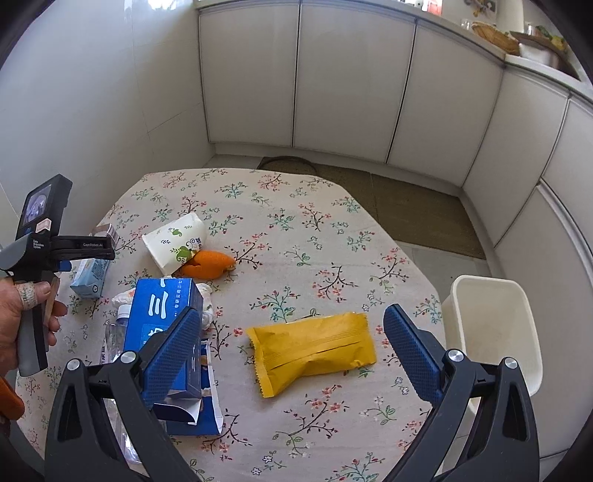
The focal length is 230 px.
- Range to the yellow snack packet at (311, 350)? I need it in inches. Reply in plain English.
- Approximately 7.8 inches.
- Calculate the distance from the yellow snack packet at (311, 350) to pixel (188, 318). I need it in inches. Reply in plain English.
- Around 5.4 inches, point to point.
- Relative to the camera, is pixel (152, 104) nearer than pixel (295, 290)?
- no
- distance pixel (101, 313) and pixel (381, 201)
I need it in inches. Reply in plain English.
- It comes to 35.1 inches.
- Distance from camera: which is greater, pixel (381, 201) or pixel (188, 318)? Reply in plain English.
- Pixel (381, 201) is deeper.
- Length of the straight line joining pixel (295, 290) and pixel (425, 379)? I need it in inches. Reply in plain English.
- Looks like 8.3 inches.
